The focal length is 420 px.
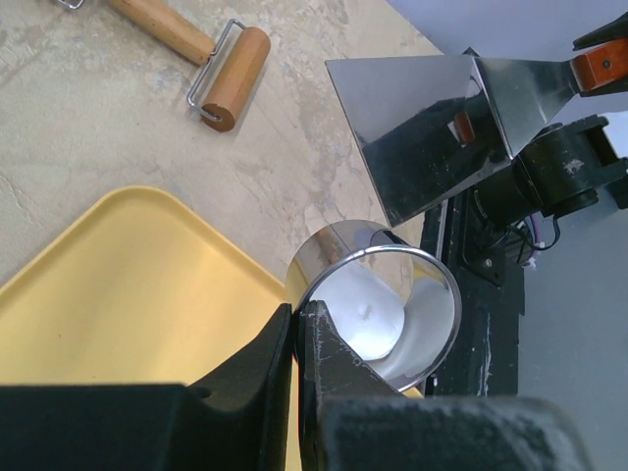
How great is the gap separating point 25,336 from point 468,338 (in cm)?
36.7

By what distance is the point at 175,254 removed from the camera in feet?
0.950

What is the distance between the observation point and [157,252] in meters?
0.284

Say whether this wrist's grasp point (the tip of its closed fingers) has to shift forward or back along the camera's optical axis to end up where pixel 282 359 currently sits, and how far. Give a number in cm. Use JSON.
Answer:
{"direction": "back", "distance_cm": 5.0}

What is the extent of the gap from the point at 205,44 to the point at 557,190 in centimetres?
34.6

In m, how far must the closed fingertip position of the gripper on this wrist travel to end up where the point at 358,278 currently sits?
0.022

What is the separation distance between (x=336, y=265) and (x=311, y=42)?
15.53 inches

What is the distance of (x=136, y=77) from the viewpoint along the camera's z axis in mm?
327

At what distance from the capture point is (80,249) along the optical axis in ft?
0.853

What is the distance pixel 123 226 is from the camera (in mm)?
278

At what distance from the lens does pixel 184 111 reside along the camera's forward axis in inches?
13.37

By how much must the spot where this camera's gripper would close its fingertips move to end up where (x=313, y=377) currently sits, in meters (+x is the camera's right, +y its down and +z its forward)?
(0.003, 0.003, -0.063)

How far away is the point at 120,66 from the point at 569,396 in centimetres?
56.2

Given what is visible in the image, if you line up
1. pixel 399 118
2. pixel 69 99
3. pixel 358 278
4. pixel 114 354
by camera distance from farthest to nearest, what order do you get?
pixel 69 99, pixel 114 354, pixel 399 118, pixel 358 278

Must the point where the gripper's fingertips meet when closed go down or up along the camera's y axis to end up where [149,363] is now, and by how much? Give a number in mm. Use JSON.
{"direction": "down", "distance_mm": 52}

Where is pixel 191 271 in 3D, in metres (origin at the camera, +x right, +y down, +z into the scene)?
(-0.084, 0.025, 0.292)

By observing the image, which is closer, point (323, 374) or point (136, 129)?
point (323, 374)

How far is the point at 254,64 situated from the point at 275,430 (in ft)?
1.119

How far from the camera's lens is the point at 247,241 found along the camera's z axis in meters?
0.328

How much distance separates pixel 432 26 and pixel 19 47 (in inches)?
21.60

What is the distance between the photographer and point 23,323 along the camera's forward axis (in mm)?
231

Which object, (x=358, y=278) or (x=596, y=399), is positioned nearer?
(x=358, y=278)

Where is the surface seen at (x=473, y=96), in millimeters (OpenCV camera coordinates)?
(88, -77, 231)

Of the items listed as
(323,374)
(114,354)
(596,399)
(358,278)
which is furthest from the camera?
(596,399)

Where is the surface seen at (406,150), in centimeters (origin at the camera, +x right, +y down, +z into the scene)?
(4.2, -3.8, 18.8)

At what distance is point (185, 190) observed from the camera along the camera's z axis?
315mm
